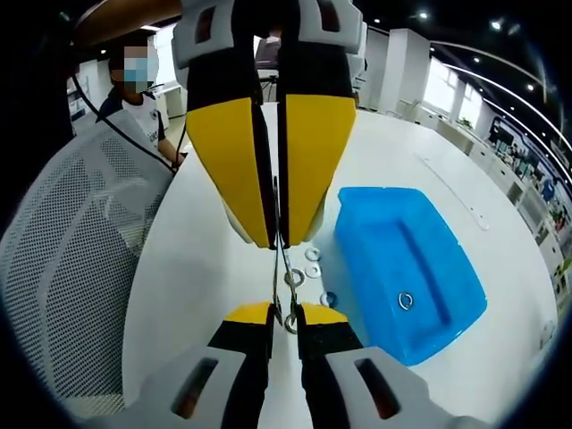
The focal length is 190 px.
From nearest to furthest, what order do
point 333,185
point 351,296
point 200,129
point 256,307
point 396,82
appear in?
1. point 200,129
2. point 256,307
3. point 351,296
4. point 333,185
5. point 396,82

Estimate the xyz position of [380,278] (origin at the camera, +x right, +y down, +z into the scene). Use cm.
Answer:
(6.4, 4.1, 11.5)

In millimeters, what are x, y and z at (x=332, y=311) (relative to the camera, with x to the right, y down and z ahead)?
(24, 49, 89)

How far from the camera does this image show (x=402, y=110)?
271.3 centimetres

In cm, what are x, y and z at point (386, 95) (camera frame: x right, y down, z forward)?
(207.9, -259.4, 295.2)

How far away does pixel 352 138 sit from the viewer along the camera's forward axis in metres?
0.430

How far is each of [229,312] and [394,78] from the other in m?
4.395

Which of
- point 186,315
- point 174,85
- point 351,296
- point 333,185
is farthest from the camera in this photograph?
point 174,85

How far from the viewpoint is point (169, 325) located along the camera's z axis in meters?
0.122

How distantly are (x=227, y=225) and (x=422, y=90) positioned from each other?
4835 mm

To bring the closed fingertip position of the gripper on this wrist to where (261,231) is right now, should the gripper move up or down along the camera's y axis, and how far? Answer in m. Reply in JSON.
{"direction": "up", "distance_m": 0.058}

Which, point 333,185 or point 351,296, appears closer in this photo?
point 351,296

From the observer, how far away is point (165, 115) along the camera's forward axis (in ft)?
8.445

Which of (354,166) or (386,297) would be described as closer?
(386,297)

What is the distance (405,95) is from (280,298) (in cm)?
439.8

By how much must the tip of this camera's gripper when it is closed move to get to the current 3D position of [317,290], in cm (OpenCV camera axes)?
(2.3, 0.3, 3.4)

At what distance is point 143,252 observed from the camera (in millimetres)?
169

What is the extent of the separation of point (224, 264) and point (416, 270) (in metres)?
0.207

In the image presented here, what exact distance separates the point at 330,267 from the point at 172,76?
16.491 ft

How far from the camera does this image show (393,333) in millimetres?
92

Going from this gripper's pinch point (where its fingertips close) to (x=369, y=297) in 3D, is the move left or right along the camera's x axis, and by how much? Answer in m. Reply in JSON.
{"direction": "right", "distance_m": 0.060}

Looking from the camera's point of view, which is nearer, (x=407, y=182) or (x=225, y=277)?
(x=225, y=277)

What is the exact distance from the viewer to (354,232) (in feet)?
0.512

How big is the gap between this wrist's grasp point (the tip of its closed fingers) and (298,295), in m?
0.031

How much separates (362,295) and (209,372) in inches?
5.27

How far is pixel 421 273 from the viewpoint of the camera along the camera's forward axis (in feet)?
0.551

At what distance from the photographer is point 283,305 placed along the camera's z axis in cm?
14.9
